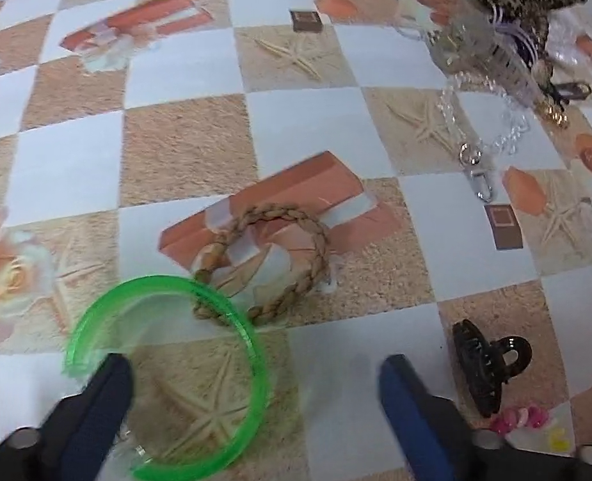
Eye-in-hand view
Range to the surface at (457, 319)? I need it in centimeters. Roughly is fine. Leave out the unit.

16

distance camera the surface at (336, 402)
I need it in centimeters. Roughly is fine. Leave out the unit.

14

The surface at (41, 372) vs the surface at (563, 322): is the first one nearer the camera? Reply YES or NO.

YES.

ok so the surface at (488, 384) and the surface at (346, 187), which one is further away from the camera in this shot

surface at (346, 187)

